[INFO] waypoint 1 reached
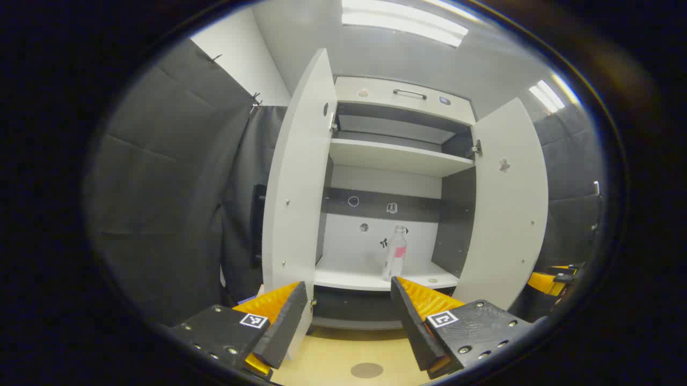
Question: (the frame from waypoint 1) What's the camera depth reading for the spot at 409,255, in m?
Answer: 0.719 m

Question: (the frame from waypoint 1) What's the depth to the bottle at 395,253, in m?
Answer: 0.489 m

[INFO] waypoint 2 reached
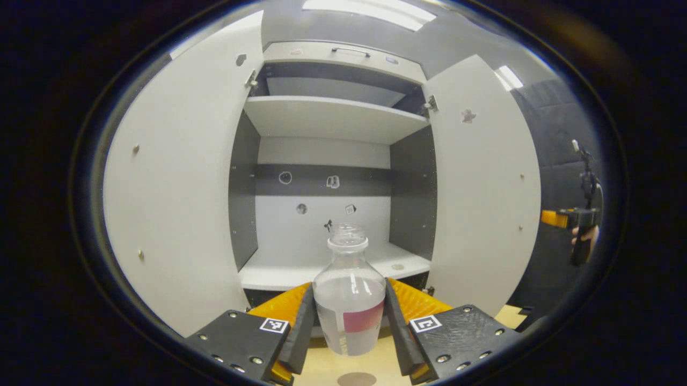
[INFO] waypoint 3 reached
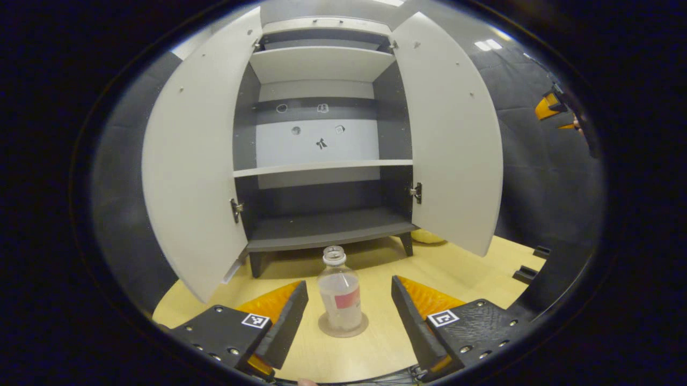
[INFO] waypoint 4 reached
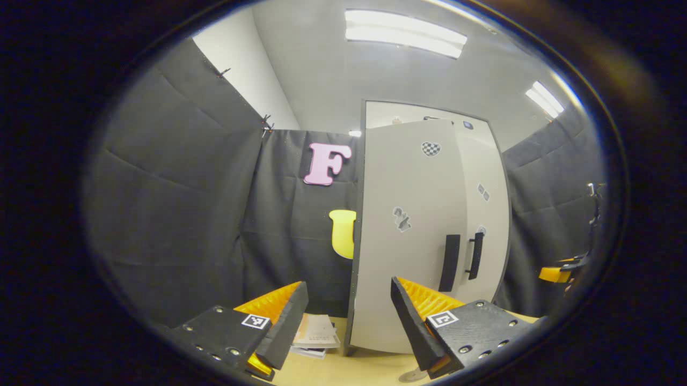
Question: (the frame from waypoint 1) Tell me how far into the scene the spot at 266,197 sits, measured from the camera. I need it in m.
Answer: 0.198 m

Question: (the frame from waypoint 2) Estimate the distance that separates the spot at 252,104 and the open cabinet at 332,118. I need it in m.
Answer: 0.232 m

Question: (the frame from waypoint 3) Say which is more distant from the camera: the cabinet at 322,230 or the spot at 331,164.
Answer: the cabinet at 322,230

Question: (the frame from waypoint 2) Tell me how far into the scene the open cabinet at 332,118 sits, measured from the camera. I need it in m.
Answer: 0.452 m

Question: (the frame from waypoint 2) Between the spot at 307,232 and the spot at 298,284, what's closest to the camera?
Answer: the spot at 298,284

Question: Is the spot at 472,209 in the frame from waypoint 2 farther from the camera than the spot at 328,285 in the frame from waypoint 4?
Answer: no

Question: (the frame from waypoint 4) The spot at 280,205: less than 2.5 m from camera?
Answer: yes

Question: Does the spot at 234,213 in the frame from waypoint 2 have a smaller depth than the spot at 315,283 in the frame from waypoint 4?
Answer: yes

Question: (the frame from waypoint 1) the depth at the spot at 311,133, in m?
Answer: 0.297 m

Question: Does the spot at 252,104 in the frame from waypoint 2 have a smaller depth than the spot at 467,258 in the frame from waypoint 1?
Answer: yes

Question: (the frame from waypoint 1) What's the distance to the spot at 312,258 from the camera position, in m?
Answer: 0.411 m

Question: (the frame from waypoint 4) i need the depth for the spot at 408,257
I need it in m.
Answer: 0.439 m

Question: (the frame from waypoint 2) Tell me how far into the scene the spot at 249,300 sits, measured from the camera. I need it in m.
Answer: 0.300 m

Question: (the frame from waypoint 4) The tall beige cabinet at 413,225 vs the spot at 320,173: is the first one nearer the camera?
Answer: yes

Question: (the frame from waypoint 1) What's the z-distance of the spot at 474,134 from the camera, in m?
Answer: 0.461 m

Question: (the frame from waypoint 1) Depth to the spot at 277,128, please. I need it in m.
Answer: 1.094 m

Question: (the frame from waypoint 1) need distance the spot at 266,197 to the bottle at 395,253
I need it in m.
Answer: 0.438 m

